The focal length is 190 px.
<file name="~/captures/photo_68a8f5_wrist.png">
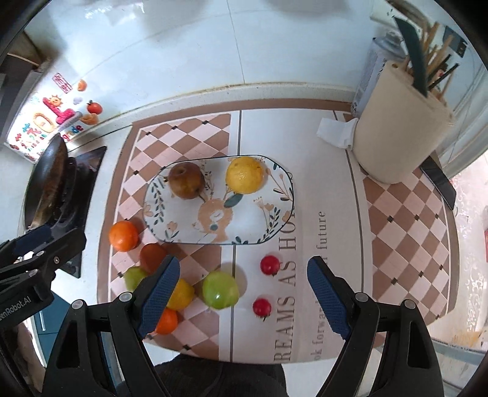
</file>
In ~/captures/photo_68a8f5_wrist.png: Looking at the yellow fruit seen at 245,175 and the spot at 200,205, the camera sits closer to the yellow fruit seen at 245,175.
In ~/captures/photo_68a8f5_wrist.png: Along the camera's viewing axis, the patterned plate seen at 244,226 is 12.4 inches out.
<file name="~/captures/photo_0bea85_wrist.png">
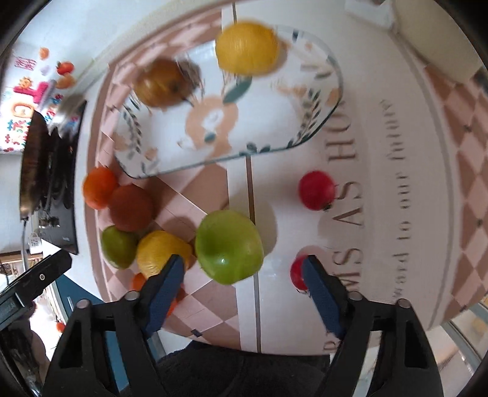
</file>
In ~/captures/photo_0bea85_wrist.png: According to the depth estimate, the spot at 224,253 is 5.3 inches from the camera.
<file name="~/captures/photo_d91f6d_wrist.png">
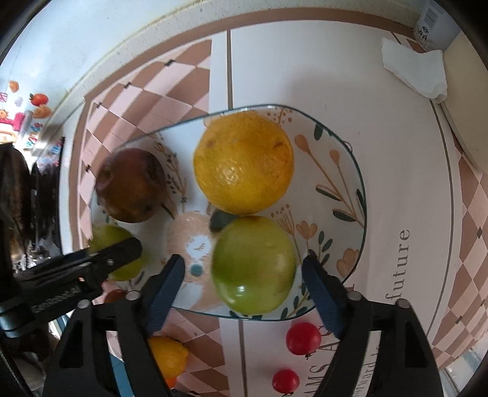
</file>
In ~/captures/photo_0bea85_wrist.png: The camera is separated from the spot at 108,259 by 7.5 inches.
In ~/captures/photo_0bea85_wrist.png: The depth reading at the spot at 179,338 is 48.0 inches.
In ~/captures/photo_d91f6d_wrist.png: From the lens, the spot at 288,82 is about 5.7 inches away.
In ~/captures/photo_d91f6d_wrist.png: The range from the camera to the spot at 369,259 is 5.0 inches.
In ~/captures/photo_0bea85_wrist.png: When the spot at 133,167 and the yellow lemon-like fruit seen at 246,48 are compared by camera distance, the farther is the spot at 133,167.
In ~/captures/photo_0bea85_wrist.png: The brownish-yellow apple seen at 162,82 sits 5.9 inches from the camera.
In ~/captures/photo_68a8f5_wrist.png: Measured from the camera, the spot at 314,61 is 11.6 inches away.
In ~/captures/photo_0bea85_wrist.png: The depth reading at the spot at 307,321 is 6.3 inches.
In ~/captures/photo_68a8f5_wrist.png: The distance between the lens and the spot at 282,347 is 9.8 inches.
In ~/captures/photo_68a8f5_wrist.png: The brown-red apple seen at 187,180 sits 11.8 inches from the camera.
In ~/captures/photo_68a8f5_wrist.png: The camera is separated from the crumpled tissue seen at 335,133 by 13.5 inches.
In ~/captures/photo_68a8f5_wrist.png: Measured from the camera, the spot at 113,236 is 11.9 inches away.
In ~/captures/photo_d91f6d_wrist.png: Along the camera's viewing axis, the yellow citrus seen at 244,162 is 3.5 inches out.
